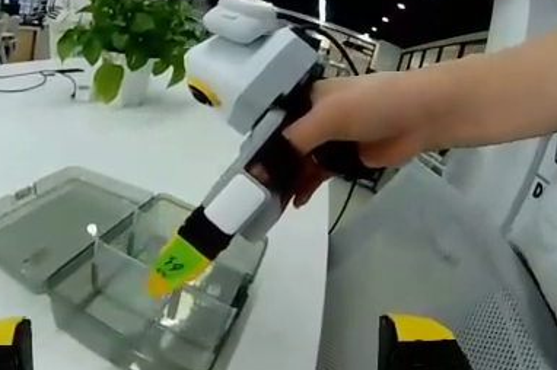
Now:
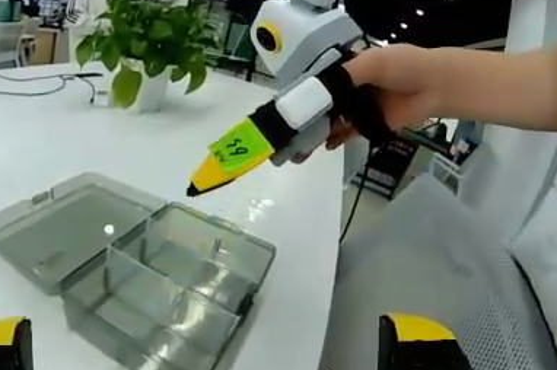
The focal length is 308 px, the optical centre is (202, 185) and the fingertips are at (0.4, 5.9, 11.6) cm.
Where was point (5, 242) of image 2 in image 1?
out of view
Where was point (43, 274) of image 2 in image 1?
[28, 272]
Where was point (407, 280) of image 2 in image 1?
[399, 270]
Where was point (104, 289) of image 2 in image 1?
[92, 286]
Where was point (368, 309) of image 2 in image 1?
[361, 300]
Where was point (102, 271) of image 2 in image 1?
[90, 267]
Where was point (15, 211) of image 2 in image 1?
out of view
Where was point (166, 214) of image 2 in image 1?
[154, 206]
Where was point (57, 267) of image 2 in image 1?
[43, 264]
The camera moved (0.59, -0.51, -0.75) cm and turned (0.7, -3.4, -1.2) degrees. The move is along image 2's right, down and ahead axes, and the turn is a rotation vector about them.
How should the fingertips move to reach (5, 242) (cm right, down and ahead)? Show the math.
Match in image 1: out of view, so can't triangulate
Depth by eye ≈ 21.8 cm
Right of the camera ≈ -16.7 cm
Down from the camera ≈ 4.8 cm
Offset = (right, down, depth) - fingertips = (-16.7, 4.8, 21.8) - (0.4, 5.9, 11.6) = (-17.1, -1.1, 10.2) cm
Would the fingertips close on that exact spot? no
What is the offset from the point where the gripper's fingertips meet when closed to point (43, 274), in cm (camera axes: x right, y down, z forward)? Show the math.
Match in image 1: (28, 272)
Lens distortion: too large to triangulate
Depth by eye ≈ 20.4 cm
Right of the camera ≈ -12.1 cm
Down from the camera ≈ 6.8 cm
Offset = (right, down, depth) - fingertips = (-12.1, 6.8, 20.4) - (0.4, 5.9, 11.6) = (-12.5, 0.9, 8.8) cm
Would the fingertips close on that exact spot? no
